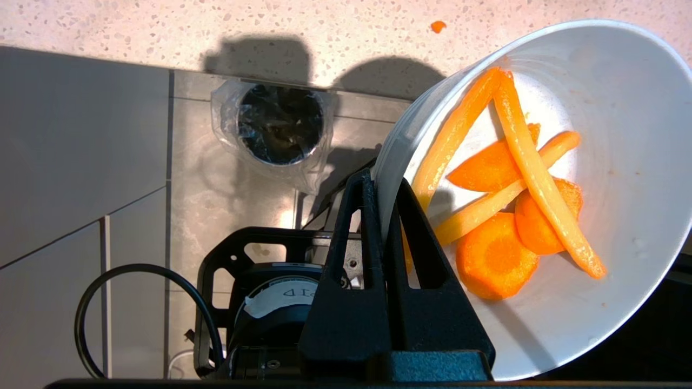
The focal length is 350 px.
Query: Who's farther from the camera here, the dish located at <621, 135> or the trash bin located at <281, 127>?
A. the trash bin
B. the dish
Result: A
Query: Which has the lower depth value, point <54, 70> or point <295, 71>?
A. point <295, 71>
B. point <54, 70>
Result: A
Query: What distance is the orange crumb located at <438, 26> from the camera at?
A. 44.4 centimeters
B. 16.5 centimeters
C. 10.1 centimeters
D. 27.1 centimeters
Result: D
Query: Give me the range from the camera to point <119, 186>.
A. 133.5 centimeters
B. 68.5 centimeters
Result: B
Query: Depth reading at point <198, 134>?
A. 190.8 centimeters
B. 103.7 centimeters
Result: B
Query: What is the true 3D distance from the orange crumb located at <438, 26> to the trash bin located at <281, 127>?
A. 123.9 centimeters
B. 57.6 centimeters
Result: B
Query: Estimate how far from the lens point <193, 247> is.
A. 58.9 centimeters
B. 110.4 centimeters
Result: B
Query: distance camera point <178, 17>
A. 23.9 centimeters
B. 11.3 centimeters
Result: A
